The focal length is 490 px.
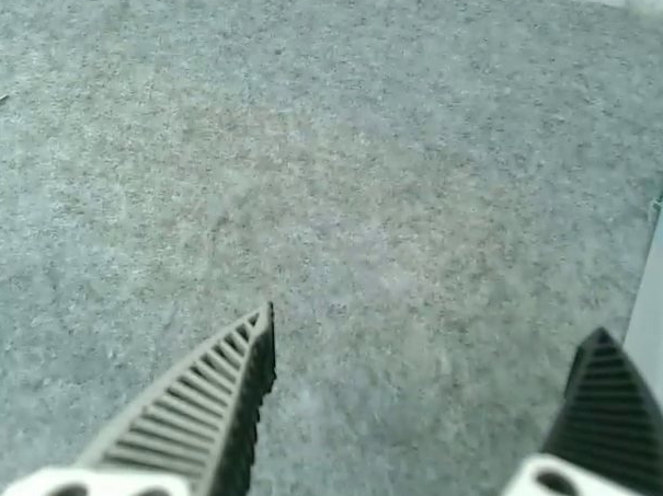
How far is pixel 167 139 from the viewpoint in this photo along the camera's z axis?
242 mm

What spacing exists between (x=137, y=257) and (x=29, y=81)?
0.121 meters

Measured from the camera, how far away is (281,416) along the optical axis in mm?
192

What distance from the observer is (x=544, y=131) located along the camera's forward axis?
0.254 m

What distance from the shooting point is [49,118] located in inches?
9.65

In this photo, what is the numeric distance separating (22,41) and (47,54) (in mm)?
19

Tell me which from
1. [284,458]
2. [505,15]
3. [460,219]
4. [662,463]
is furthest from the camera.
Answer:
[505,15]

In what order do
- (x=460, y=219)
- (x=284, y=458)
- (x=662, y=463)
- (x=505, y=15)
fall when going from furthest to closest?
(x=505, y=15)
(x=460, y=219)
(x=284, y=458)
(x=662, y=463)

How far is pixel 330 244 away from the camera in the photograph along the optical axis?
0.727ft

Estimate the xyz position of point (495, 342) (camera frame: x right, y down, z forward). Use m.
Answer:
(0.068, 0.039, 0.206)

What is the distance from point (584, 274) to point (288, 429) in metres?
0.144

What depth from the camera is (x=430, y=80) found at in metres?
0.265

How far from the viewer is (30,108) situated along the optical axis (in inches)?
9.74

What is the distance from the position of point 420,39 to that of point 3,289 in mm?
241

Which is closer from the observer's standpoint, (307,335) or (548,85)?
(307,335)

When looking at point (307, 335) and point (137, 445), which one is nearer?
point (137, 445)

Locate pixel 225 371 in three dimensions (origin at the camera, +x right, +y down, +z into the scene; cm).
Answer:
(-2.2, 2.6, 10.3)

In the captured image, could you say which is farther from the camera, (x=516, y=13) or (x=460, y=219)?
(x=516, y=13)

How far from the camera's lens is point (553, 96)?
265mm

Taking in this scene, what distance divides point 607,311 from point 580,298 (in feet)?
0.040

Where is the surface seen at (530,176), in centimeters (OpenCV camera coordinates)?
(9.7, -3.5, 24.1)

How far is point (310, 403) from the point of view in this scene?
0.637 feet

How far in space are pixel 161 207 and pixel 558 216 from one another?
0.603ft
